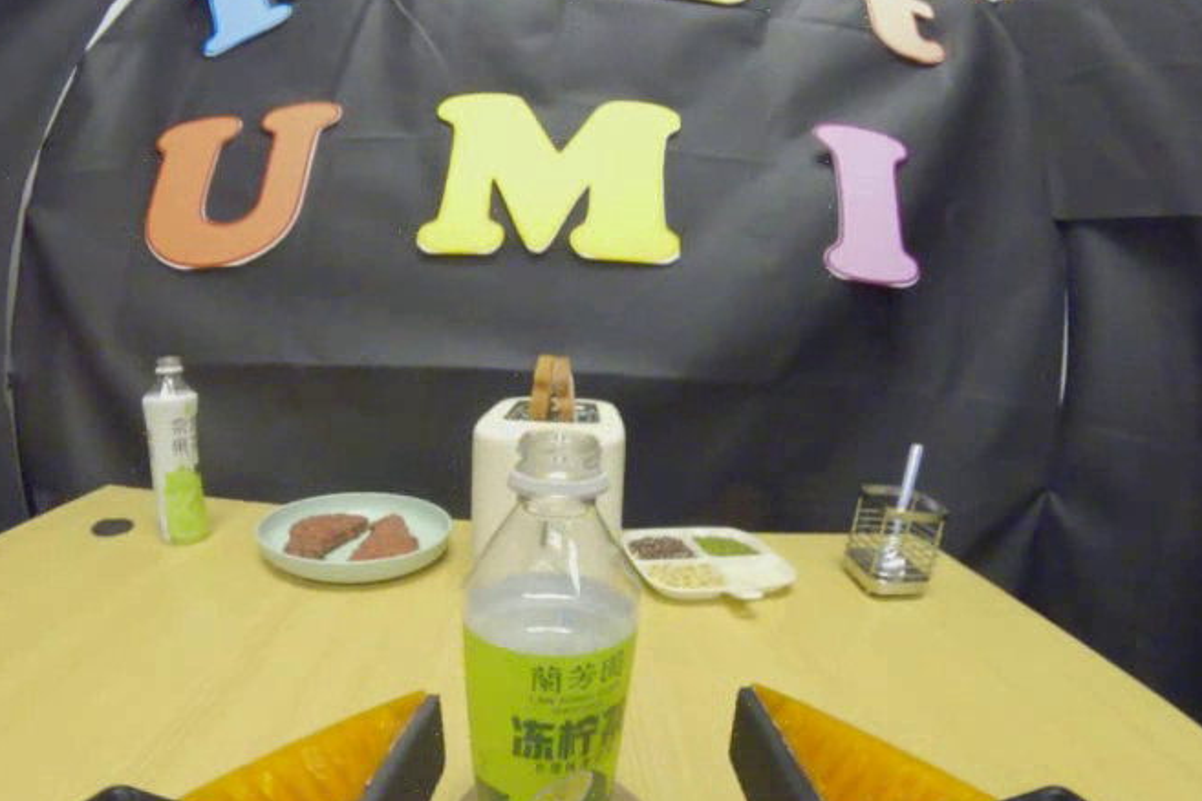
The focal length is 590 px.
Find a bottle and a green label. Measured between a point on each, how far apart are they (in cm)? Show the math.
Bottle: at (553, 582), depth ≈ 17.6 cm
Green label: at (544, 697), depth ≈ 17.1 cm
Gap across the image ≈ 4.2 cm
Depth gap = 17.6 − 17.1 = 0.5 cm
Total distance = √(gap across the image² + depth gap²) = √(4.2² + 0.5²) = 4.2 cm
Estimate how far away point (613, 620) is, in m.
0.177
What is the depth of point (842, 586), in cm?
53.4
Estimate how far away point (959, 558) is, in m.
0.783
